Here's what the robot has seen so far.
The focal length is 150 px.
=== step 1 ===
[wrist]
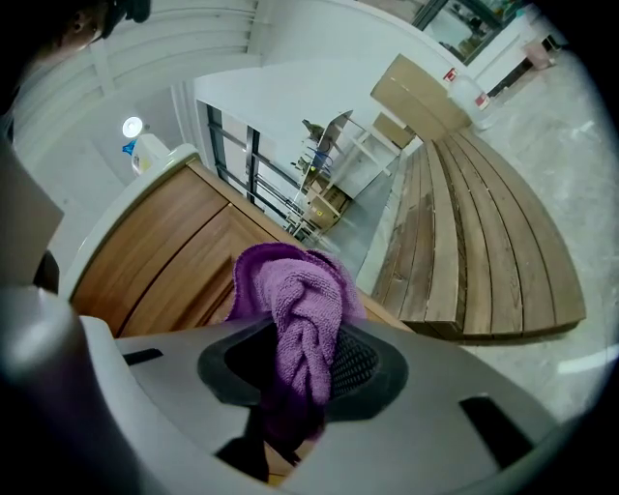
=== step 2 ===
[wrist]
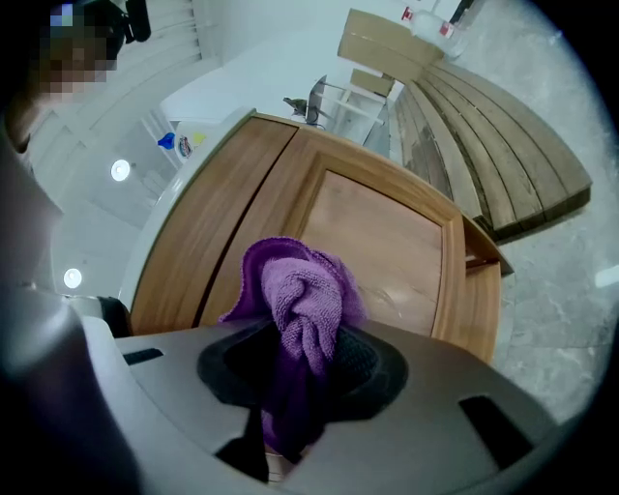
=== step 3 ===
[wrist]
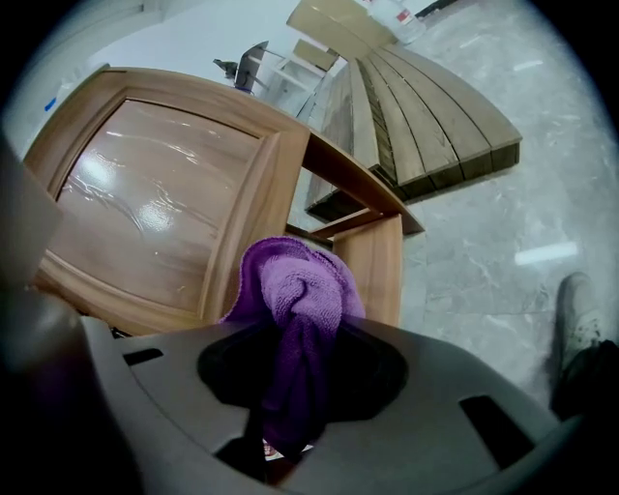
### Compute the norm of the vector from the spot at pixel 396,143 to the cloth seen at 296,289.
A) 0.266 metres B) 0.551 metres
B)

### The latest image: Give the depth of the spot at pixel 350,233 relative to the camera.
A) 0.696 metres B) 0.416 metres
B)

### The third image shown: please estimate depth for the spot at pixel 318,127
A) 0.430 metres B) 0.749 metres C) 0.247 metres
B)

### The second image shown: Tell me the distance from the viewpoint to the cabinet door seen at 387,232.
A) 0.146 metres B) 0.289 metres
A)

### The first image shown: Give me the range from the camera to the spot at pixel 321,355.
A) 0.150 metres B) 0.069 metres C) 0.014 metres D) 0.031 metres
B)

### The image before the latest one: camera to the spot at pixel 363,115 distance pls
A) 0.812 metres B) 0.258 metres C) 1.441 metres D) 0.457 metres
C)

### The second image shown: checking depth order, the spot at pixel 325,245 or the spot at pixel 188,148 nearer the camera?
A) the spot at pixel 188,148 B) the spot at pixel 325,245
B)

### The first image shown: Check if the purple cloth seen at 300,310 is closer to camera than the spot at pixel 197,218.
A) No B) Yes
B)

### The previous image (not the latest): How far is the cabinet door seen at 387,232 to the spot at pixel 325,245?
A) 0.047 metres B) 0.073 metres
B)

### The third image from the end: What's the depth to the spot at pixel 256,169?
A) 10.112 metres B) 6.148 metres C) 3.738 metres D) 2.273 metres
C)

